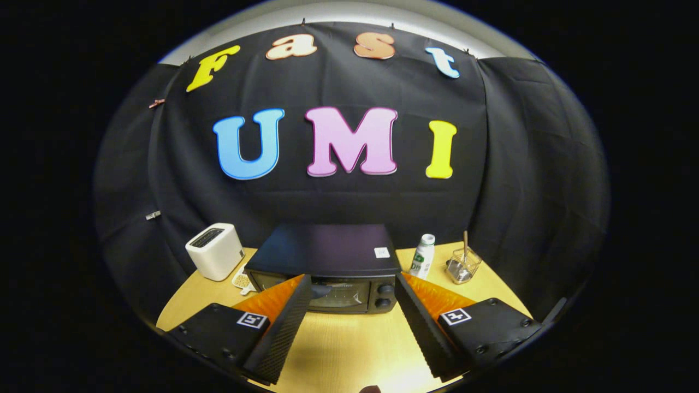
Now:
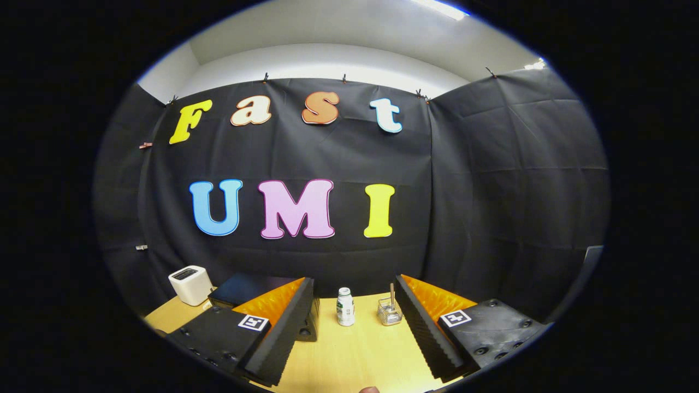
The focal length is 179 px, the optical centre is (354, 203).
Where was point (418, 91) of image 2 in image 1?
[466, 50]
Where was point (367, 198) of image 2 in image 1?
[430, 134]
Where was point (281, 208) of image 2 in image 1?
[335, 138]
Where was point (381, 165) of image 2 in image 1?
[443, 104]
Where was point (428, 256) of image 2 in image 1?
[479, 208]
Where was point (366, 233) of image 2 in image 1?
[427, 172]
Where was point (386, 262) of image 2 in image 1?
[443, 208]
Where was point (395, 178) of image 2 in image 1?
[456, 119]
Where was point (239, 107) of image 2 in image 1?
[275, 44]
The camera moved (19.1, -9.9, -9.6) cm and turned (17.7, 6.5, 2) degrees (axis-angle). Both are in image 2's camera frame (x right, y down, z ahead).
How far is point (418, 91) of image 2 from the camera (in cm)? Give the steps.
In image 1: (466, 50)
Lens distortion: too large to triangulate
Estimated depth: about 106.6 cm
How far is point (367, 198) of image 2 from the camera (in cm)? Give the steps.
In image 1: (430, 134)
Lens distortion: too large to triangulate
Estimated depth: about 94.8 cm
